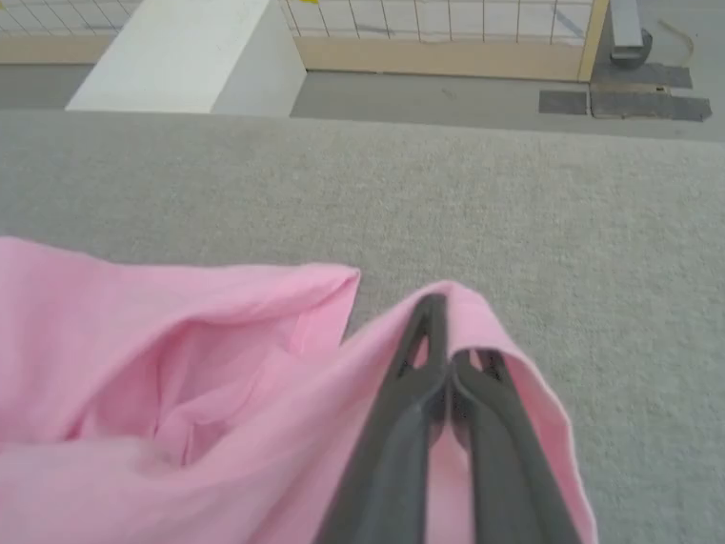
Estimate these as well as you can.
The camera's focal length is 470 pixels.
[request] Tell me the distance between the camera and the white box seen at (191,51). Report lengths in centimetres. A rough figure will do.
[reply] Depth: 69 centimeters.
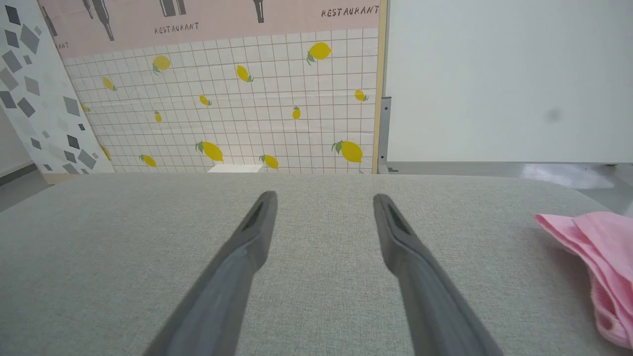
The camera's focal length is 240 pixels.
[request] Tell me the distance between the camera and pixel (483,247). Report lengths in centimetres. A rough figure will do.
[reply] Depth: 27 centimeters.
